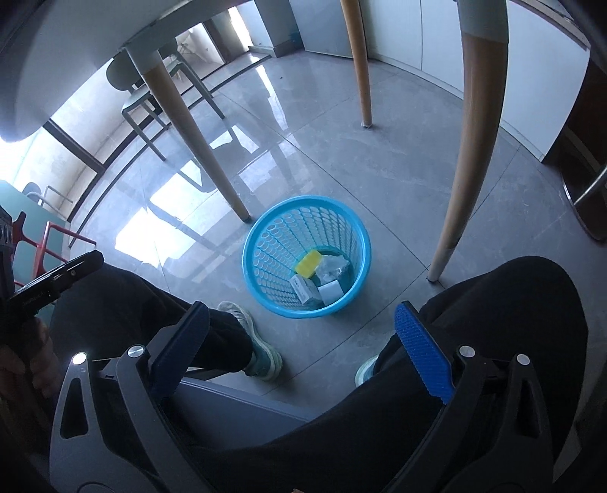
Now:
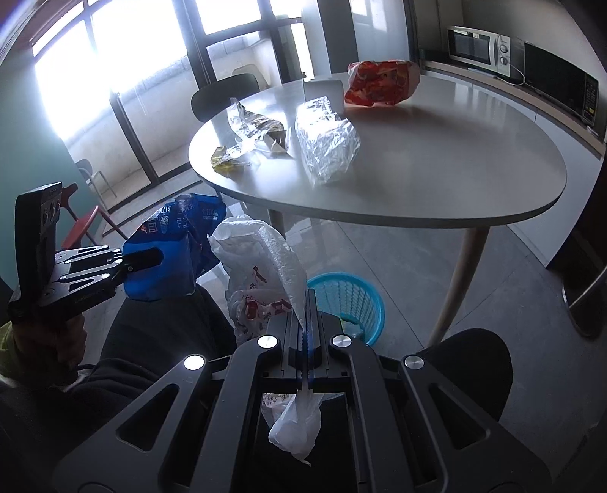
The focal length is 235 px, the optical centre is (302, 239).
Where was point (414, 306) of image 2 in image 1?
[403, 219]
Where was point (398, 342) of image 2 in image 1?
[395, 266]
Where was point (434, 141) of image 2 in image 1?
out of view
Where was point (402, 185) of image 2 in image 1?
out of view
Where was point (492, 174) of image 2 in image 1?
out of view
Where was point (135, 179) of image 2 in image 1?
[86, 176]
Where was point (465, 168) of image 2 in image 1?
out of view
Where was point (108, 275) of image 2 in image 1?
moved
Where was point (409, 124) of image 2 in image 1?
out of view
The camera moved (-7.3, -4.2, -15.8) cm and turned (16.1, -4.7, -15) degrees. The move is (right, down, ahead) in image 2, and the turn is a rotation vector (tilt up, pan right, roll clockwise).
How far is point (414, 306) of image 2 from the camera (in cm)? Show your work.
Match in image 1: (403, 219)
Lens distortion: too large to triangulate
Depth by eye ≈ 79.5 cm
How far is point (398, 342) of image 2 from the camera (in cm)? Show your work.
Match in image 1: (395, 266)
Lens distortion: too large to triangulate
Depth by eye ≈ 72.2 cm
